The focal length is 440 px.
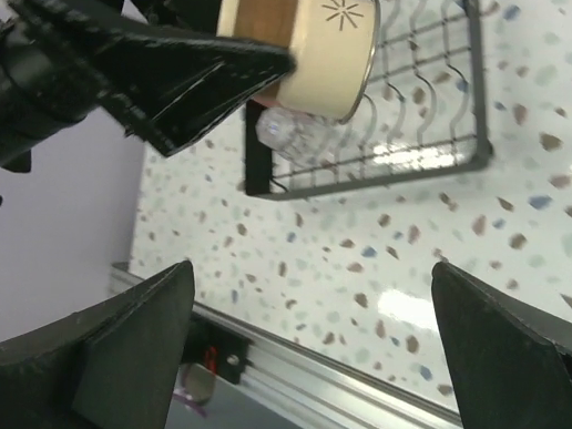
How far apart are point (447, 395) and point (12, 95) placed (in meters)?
0.442

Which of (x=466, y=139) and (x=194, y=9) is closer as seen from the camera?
(x=194, y=9)

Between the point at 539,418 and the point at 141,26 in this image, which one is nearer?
the point at 539,418

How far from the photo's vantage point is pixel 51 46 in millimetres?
196

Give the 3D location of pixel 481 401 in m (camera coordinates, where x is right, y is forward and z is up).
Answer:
(0.047, 0.101, -0.045)

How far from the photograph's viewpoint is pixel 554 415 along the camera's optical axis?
6.9cm

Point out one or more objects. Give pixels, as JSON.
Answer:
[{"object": "clear glass", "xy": [288, 133]}]

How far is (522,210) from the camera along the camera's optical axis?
15.77 inches

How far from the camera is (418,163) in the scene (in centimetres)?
47.4

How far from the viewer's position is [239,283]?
645 mm

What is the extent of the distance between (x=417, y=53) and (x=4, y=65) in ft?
1.320

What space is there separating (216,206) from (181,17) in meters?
0.435

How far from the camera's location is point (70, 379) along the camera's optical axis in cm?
7.7

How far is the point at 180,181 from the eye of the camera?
760mm

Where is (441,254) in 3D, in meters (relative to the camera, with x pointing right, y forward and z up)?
(0.165, 0.450, -0.042)

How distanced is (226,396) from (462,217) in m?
0.428

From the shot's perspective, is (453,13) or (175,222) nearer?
(453,13)

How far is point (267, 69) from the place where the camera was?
0.739ft
